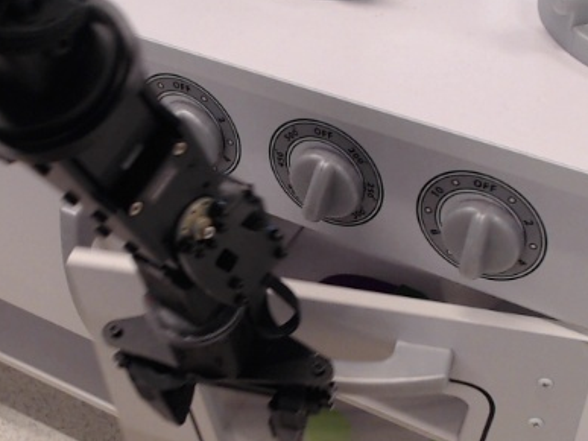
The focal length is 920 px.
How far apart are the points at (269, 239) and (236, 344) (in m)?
0.057
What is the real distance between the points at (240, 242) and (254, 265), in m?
0.019
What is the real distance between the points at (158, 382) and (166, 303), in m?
0.074
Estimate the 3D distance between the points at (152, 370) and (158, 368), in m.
0.003
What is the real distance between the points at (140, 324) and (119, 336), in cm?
1.1
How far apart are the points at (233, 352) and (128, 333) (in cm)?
5.8
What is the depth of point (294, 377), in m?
0.386
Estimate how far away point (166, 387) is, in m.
0.423
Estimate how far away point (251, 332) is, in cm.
39.3
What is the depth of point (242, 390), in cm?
41.2
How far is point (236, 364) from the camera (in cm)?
38.1
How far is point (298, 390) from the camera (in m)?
0.395
